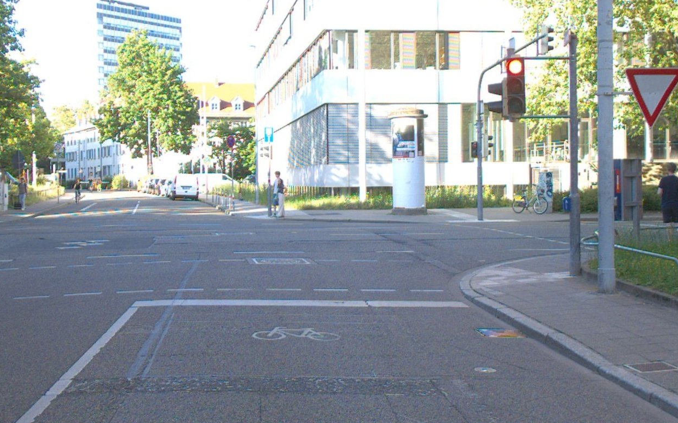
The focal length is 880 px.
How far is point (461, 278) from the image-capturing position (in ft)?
47.0

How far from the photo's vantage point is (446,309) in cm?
1109

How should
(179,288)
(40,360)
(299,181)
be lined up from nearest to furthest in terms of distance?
(40,360)
(179,288)
(299,181)

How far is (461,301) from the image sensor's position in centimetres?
1175

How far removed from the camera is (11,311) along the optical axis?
11.0 meters

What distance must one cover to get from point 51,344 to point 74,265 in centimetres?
816

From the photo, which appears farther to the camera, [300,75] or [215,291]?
[300,75]

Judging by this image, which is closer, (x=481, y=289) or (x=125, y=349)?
(x=125, y=349)

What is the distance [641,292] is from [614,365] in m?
3.67

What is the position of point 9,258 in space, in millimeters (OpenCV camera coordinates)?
(-6848, 928, 18152)

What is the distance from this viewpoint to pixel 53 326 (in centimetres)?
957

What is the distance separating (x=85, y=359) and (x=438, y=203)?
33.7m

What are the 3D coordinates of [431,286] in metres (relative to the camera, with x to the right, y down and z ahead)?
(1.37, 1.06, 13.31)

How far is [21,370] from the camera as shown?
7343mm

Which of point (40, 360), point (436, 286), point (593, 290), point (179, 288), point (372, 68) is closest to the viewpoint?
point (40, 360)

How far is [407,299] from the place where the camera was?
11766mm

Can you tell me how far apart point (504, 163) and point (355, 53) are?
995 centimetres

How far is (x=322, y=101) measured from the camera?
1877 inches

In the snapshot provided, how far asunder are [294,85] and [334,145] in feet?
51.1

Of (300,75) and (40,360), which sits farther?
(300,75)

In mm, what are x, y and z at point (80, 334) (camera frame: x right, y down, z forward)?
(-2670, 1213, 9053)

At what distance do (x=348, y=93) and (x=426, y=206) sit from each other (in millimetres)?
9336

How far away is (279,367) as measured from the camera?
7.47m
